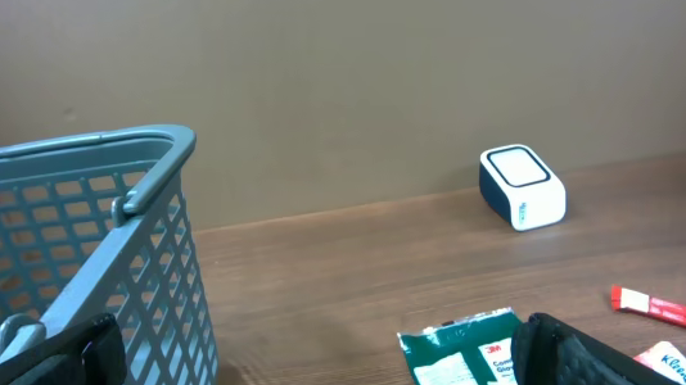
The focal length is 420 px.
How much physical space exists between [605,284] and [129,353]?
0.525m

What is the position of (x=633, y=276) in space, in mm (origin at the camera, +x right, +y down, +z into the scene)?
(356, 103, 523)

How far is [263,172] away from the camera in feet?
2.359

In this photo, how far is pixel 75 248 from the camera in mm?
423

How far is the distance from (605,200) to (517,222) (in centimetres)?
16.9

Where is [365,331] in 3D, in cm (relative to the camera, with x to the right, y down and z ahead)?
(2.6, 16.5, 49.6)

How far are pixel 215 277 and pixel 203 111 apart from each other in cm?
26.5

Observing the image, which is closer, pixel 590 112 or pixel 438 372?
pixel 438 372

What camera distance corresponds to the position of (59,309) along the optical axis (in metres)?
0.169

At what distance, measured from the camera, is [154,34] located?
23.55 inches

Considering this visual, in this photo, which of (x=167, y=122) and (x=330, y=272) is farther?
(x=167, y=122)

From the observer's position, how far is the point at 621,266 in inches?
21.30

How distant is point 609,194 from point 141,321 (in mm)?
710

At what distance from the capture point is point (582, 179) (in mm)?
739

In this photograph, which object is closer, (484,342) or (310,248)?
(484,342)

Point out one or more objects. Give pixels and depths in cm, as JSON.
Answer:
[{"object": "sachet", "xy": [677, 315], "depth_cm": 45.3}, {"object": "scanner", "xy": [523, 186], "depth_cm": 62.3}, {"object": "basket wall", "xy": [157, 275], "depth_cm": 28.0}, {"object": "green package", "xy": [459, 359], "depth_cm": 43.1}]

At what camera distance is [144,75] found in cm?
62.3

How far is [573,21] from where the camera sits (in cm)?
64.7
